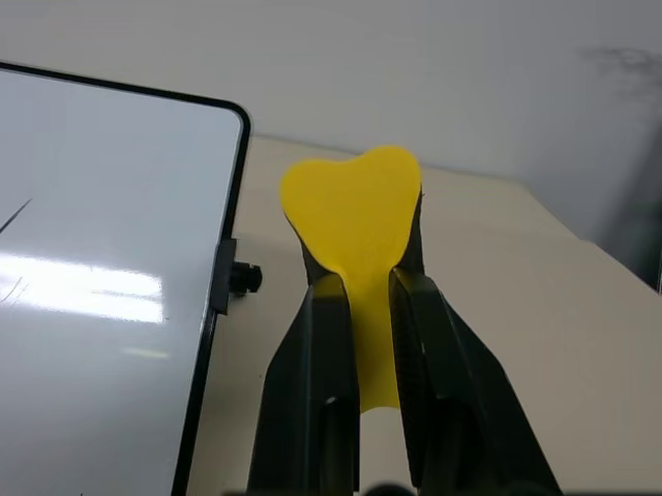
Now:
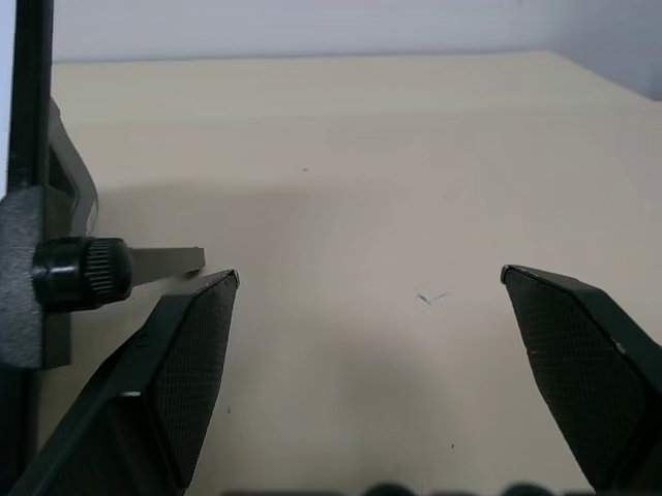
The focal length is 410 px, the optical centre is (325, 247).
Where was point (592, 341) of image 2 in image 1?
on the gripper
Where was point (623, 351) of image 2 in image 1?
on the gripper
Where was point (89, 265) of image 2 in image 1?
[250, 276]
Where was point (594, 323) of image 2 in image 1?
on the gripper
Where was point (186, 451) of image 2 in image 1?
on the gripper
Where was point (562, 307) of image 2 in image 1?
on the gripper
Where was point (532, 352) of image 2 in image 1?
on the gripper
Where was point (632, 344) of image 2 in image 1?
on the gripper
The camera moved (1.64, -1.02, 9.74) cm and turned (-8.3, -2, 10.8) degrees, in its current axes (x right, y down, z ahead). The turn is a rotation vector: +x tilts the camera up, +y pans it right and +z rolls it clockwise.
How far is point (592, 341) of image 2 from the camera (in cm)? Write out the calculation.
Match in image 1: it moves with the camera, so can't triangulate
Depth ≈ 6.9 cm
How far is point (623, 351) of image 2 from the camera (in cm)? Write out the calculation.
Match in image 1: it moves with the camera, so can't triangulate
Depth ≈ 6.3 cm
